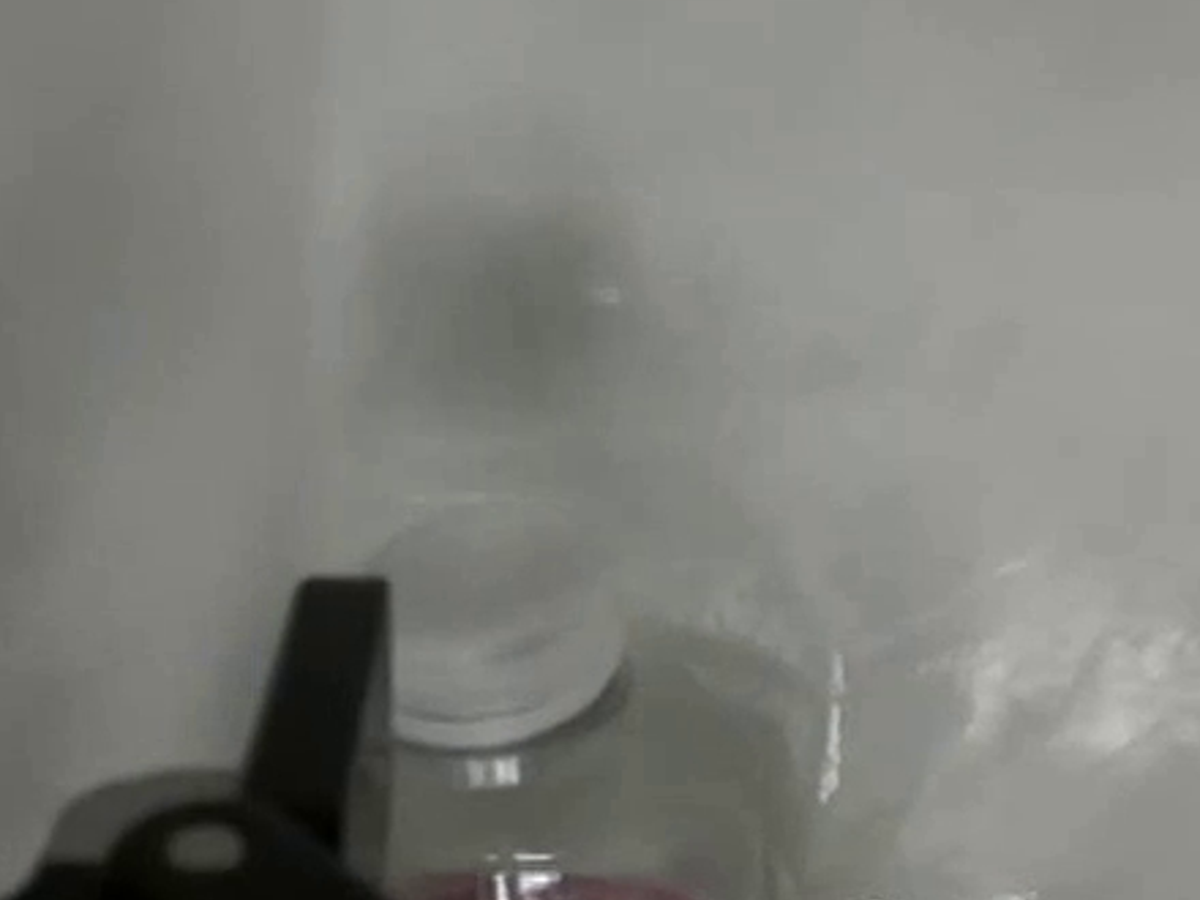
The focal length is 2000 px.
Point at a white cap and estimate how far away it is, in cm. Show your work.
Position in the image: (511, 631)
Opposite edges: (486, 500), (516, 743)
Span in pixels = √((516 - 486)² + (743 - 500)²) = 245 px
Real span ≈ 2.8 cm
Distance = focal length × real span / span in pixels = 2000 × 2.8 / 245 = 22.9 cm
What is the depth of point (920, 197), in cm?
21.1
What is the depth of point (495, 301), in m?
0.222
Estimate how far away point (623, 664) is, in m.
0.235
